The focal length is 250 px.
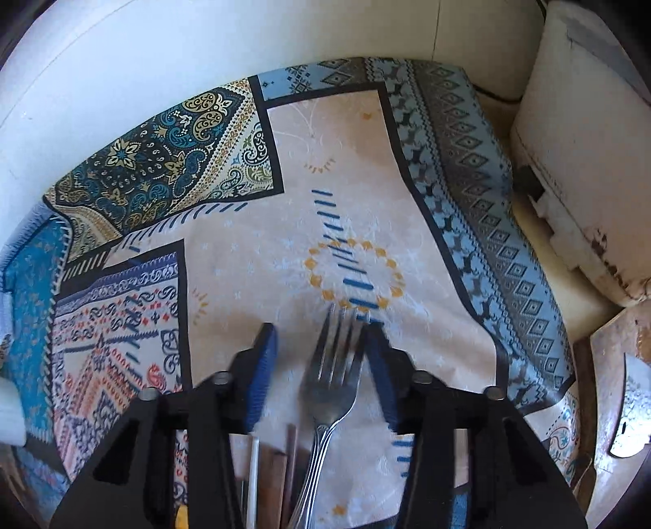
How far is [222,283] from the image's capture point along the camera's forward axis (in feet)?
0.46

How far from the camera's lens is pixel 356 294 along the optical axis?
12.6cm

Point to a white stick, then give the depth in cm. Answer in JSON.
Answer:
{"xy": [254, 467], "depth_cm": 9.1}

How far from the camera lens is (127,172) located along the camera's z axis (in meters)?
0.16

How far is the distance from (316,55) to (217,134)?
3.89 inches

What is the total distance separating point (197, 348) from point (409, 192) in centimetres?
17.3

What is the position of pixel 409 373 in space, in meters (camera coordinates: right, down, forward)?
(0.032, 0.037, 0.079)

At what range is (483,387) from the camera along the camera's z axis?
101 mm

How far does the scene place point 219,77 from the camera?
0.447 feet

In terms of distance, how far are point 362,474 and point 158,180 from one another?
25.6 cm

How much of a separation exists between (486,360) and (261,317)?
0.12 m

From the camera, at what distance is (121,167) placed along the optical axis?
154 mm

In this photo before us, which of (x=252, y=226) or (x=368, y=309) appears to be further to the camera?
(x=252, y=226)

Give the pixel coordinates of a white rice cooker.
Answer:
[590,163]

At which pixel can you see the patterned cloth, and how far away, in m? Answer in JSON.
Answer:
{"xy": [366, 170], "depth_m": 0.176}

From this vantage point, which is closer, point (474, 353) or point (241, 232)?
point (474, 353)

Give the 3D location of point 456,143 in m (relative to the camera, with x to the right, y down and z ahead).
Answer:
(0.100, -0.091, 0.144)

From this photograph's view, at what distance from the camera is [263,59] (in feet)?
0.44

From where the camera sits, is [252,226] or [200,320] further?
[252,226]

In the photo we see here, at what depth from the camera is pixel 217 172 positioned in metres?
0.18
